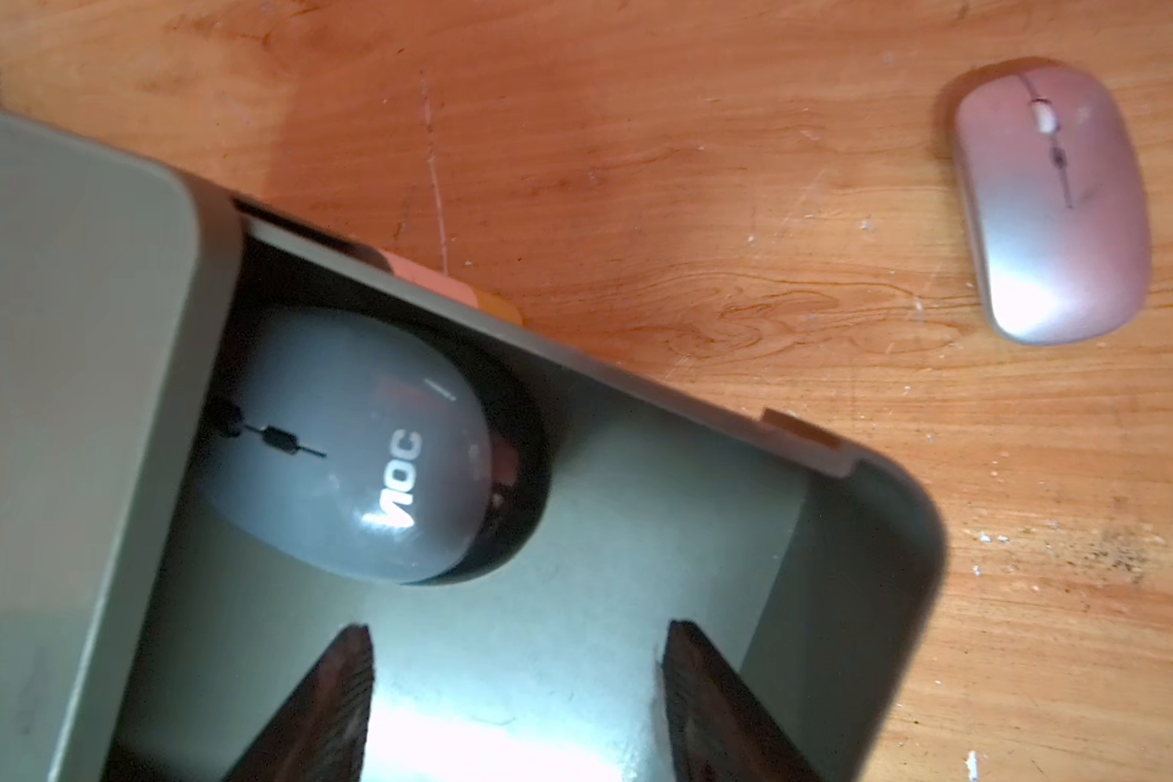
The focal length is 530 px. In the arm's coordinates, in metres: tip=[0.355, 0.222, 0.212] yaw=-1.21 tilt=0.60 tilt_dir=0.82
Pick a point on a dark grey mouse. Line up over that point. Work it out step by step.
Dark grey mouse: at (355, 447)
Where the gripper would land: (630, 481)
Error right in the image ≈ -0.044 m
Error up in the image ≈ 0.031 m
Image right, in the arm's axes = (cos(yaw), sin(yaw)) = (cos(-1.21), sin(-1.21)) = (0.353, -0.936)
Image up, in the arm's axes = (-sin(yaw), cos(yaw)) = (0.936, 0.353)
Move = error right * image right + error up * image up = -0.044 * (0.353, -0.936) + 0.031 * (0.936, 0.353) = (0.013, 0.052) m
Goal = tip + move = (0.355, 0.222) + (0.013, 0.052) = (0.368, 0.274) m
Length of the move = sqrt(0.013^2 + 0.052^2) = 0.054 m
Lined up already (within 0.02 m)? 0.054 >= 0.02, so no
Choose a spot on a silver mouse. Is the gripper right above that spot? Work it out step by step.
Silver mouse: at (1052, 200)
Where the gripper would land: (630, 481)
Error right in the image ≈ 0.174 m
Error up in the image ≈ 0.119 m
Image right, in the arm's axes = (cos(yaw), sin(yaw)) = (cos(-1.21), sin(-1.21)) = (0.353, -0.936)
Image up, in the arm's axes = (-sin(yaw), cos(yaw)) = (0.936, 0.353)
Move = error right * image right + error up * image up = 0.174 * (0.353, -0.936) + 0.119 * (0.936, 0.353) = (0.173, -0.121) m
Goal = tip + move = (0.355, 0.222) + (0.173, -0.121) = (0.528, 0.101) m
Length of the move = sqrt(0.173^2 + (-0.121)^2) = 0.211 m
Lined up (within 0.02 m)? 0.211 >= 0.02, so no
